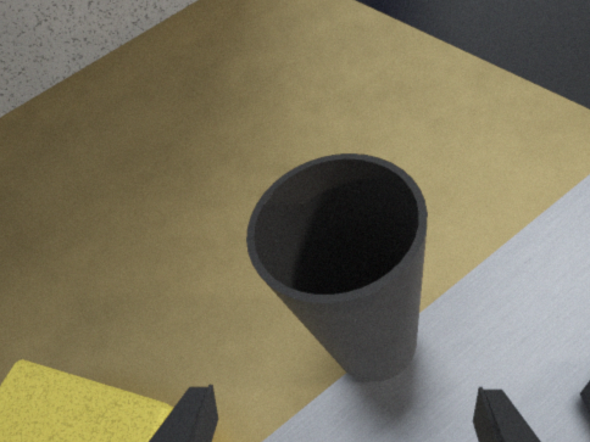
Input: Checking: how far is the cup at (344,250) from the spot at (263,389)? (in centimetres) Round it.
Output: 9
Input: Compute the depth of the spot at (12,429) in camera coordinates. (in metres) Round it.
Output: 0.24
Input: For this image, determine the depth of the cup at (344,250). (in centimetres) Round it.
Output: 23
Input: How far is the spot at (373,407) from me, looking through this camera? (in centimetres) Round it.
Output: 23
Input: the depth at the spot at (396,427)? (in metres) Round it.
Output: 0.23
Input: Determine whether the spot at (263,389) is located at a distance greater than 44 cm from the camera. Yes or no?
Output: no
